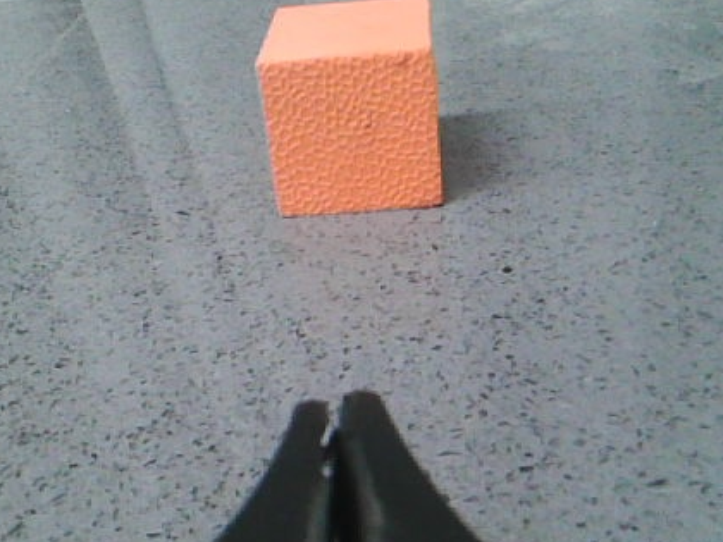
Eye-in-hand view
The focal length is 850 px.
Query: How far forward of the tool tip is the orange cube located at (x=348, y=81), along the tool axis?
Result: 18.3 cm forward.
